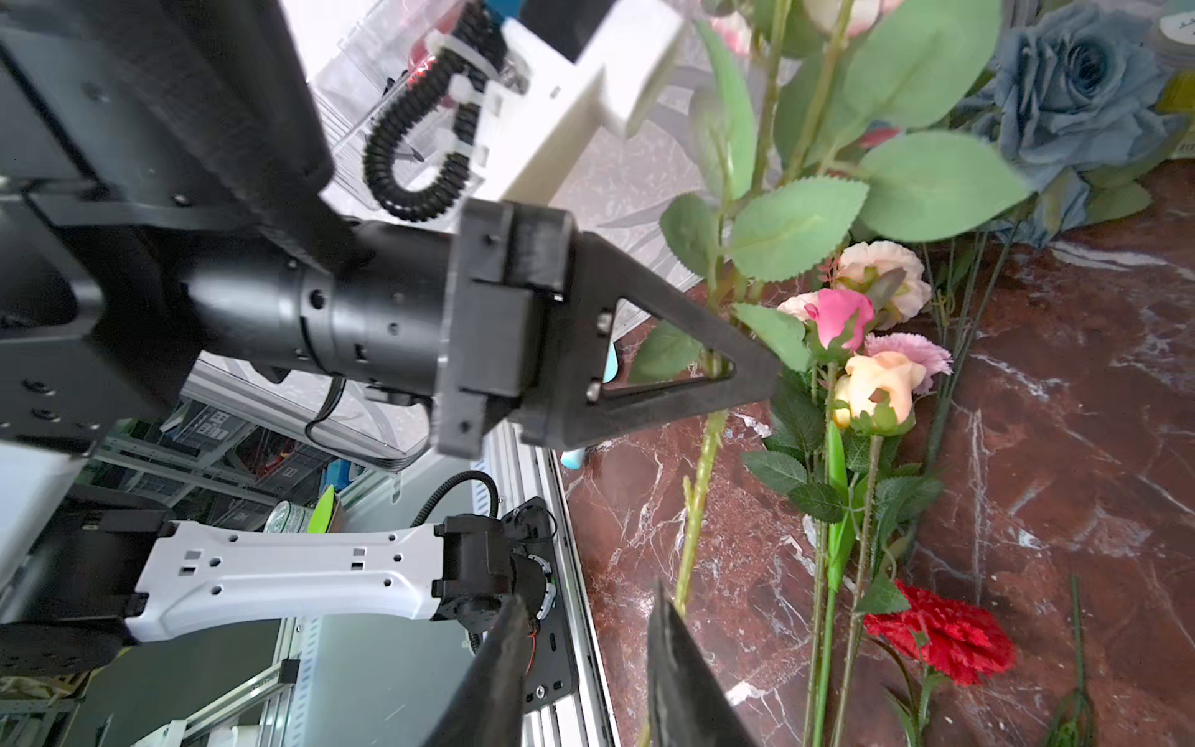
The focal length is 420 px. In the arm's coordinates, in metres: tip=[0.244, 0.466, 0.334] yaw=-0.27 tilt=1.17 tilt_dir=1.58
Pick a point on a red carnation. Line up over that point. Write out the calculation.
Red carnation: at (968, 649)
Spot straight below the gripper: (815, 676)
Offset right in the picture ~ 0.092 m
Offset up in the picture ~ 0.010 m
Picture right, in the arm's axes = (cos(yaw), sin(yaw)) = (cos(-0.27), sin(-0.27)) = (0.964, -0.267)
Picture up, in the arm's axes = (-sin(yaw), cos(yaw)) = (0.267, 0.964)
Move = offset right * picture right + offset up * picture up = 0.092 * (0.964, -0.267) + 0.010 * (0.267, 0.964) = (0.091, -0.015) m
Target = tip + move = (0.244, 0.466) + (0.091, -0.015) = (0.335, 0.451) m
Length of the move = sqrt(0.091**2 + (-0.015)**2) = 0.092 m
Lined up to begin with (within 0.02 m)? 0.092 >= 0.02, so no
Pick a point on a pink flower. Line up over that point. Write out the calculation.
Pink flower: at (828, 307)
Spot straight below the gripper: (815, 676)
Offset right in the picture ~ 0.091 m
Offset up in the picture ~ 0.239 m
Picture right, in the arm's axes = (cos(yaw), sin(yaw)) = (cos(-0.27), sin(-0.27)) = (0.964, -0.267)
Picture up, in the arm's axes = (-sin(yaw), cos(yaw)) = (0.267, 0.964)
Move = offset right * picture right + offset up * picture up = 0.091 * (0.964, -0.267) + 0.239 * (0.267, 0.964) = (0.152, 0.206) m
Target = tip + move = (0.244, 0.466) + (0.152, 0.206) = (0.396, 0.672) m
Length of the move = sqrt(0.152**2 + 0.206**2) = 0.256 m
Lined up to begin with (within 0.02 m)? 0.256 >= 0.02, so no
